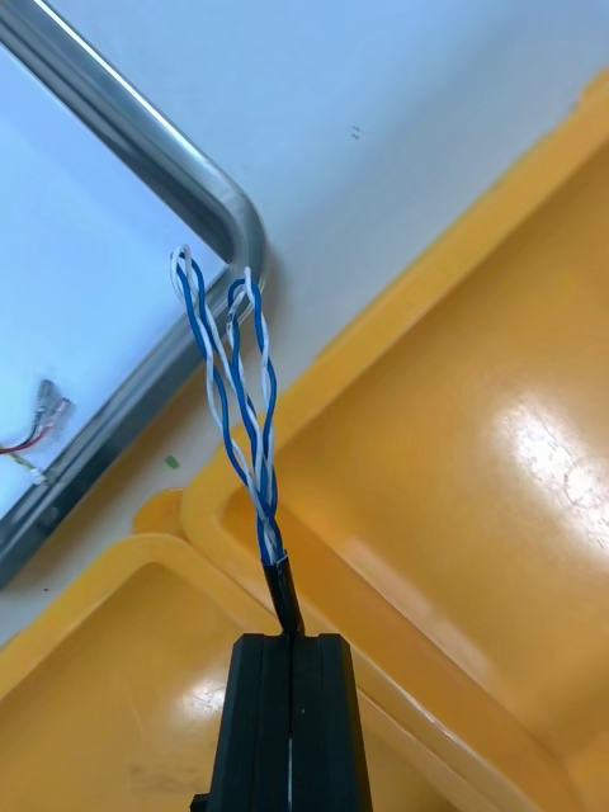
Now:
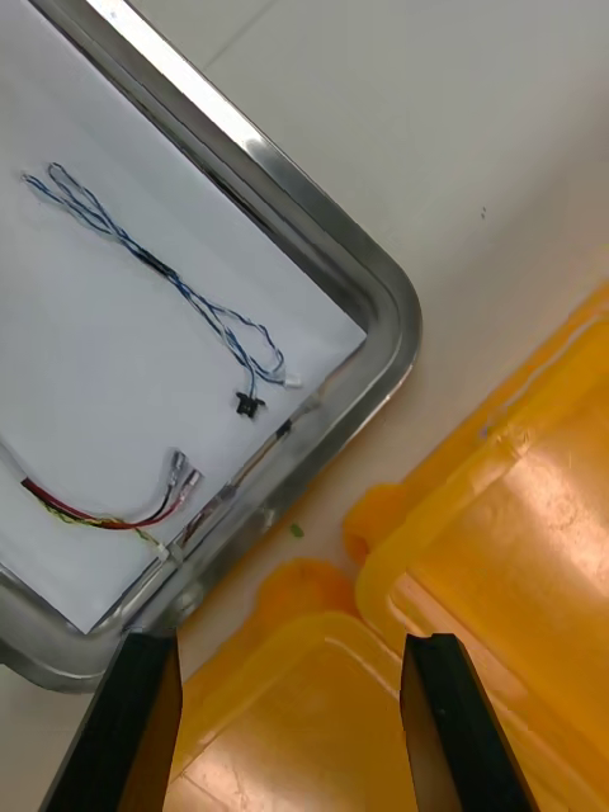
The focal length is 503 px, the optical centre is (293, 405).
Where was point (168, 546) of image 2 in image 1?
[45, 470]
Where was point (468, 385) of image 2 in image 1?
[341, 317]
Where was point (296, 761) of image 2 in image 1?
[180, 679]
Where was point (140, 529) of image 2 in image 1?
[15, 454]
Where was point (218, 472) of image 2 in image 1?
[88, 400]
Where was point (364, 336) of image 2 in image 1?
[223, 265]
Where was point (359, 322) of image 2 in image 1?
[217, 250]
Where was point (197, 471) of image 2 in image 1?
[65, 399]
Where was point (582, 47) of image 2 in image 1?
out of view
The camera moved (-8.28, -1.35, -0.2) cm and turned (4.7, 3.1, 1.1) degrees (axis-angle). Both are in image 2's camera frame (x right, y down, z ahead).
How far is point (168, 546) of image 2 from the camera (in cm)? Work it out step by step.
In image 1: (45, 470)
Lens distortion: small
Without the rotation = (45, 470) rotated by (-4.7, -3.1, -1.1) degrees = (8, 520)
Parallax in x = 8 − 168 = -160 px
Pixels from centre = 8 − 293 = -285 px
Depth = (focal length × move right − pixels from centre × move ahead) ÷ parallax = (503 × (-8.28) − (-285) × (-0.2)) ÷ (-160) = (-4164.84 − 57) ÷ (-160) = -4221.84 ÷ (-160) = 26.4 cm
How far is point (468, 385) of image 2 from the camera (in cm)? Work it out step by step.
In image 1: (341, 317)
Lens distortion: small
Without the rotation = (341, 317) rotated by (-4.7, -3.1, -1.1) degrees = (312, 359)
Parallax in x = 312 − 468 = -156 px
Pixels from centre = 312 − 293 = 19 px
Depth = (focal length × move right − pixels from centre × move ahead) ÷ parallax = (503 × (-8.28) − 19 × (-0.2)) ÷ (-156) = (-4164.84 − (-3.8)) ÷ (-156) = -4161.04 ÷ (-156) = 26.7 cm
